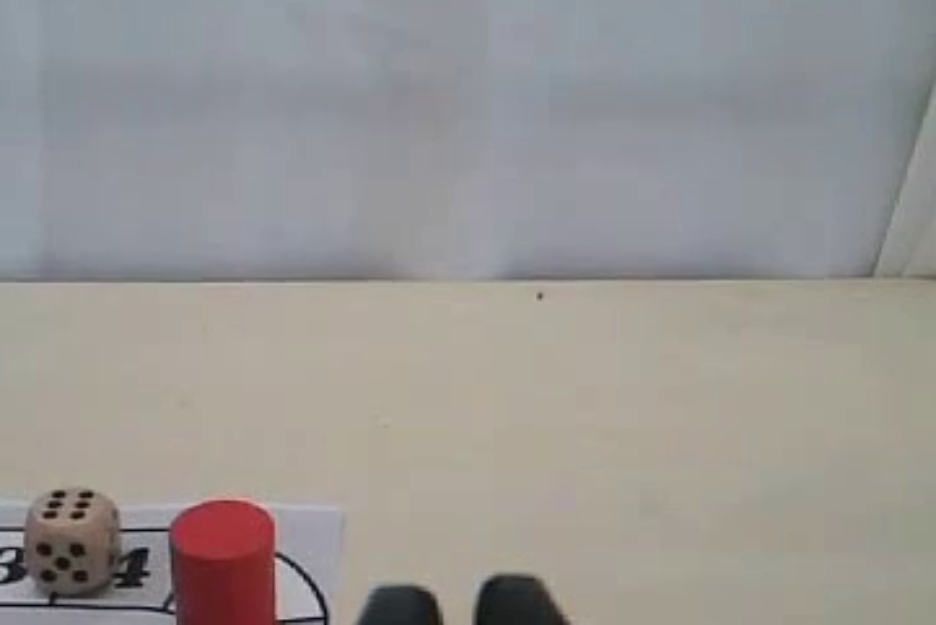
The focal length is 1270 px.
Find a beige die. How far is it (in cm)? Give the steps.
Pixel: (73, 530)
Edge pixels: (71, 488), (71, 595)
Size in pixels = 595 - 488 = 107 px
True size ≈ 3.9 cm
Distance = focal length × true size / size in pixels = 1270 × 3.9 / 107 = 46.3 cm
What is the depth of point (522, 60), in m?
0.673
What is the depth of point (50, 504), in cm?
46.8
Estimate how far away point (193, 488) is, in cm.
53.3
